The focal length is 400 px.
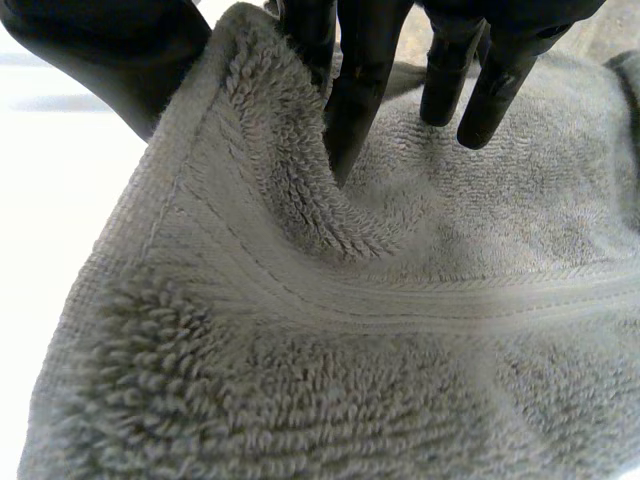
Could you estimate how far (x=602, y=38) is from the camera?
57.3 centimetres
